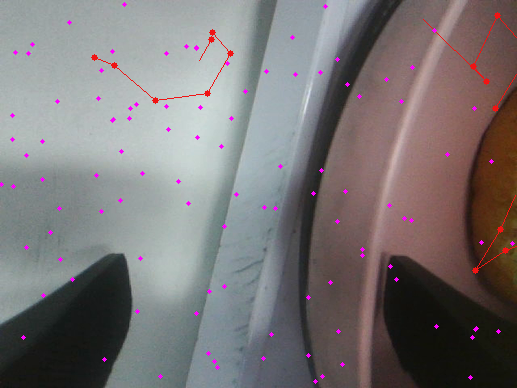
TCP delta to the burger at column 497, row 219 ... 86 millimetres right, 7 millimetres up and 27 millimetres forward
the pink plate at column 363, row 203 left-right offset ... 22 millimetres right
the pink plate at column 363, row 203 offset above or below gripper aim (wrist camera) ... 37 millimetres up
